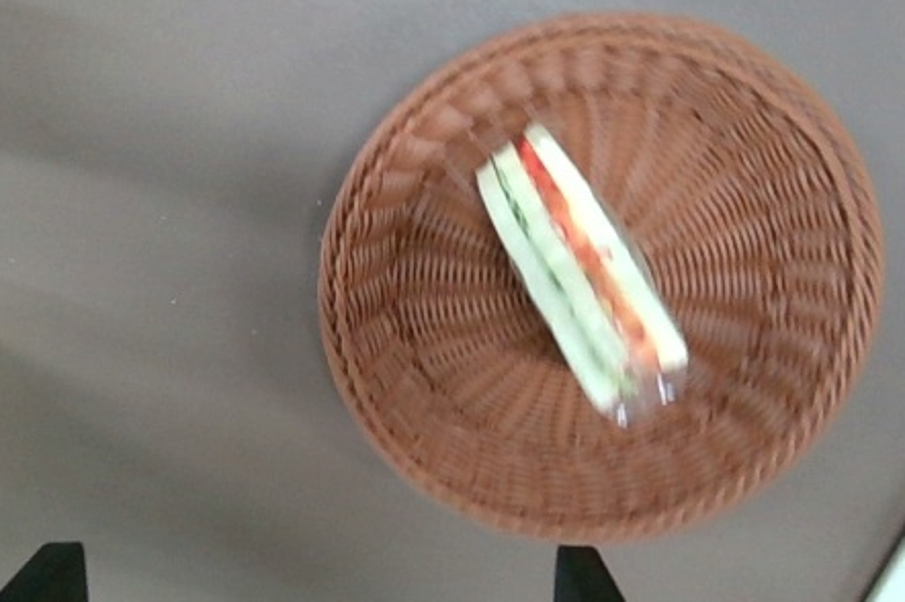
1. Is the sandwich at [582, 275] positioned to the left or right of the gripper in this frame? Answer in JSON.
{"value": "right"}
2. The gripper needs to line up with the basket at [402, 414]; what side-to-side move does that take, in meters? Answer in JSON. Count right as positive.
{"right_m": 0.023}
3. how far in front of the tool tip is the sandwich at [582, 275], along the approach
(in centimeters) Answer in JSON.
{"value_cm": 22.3}
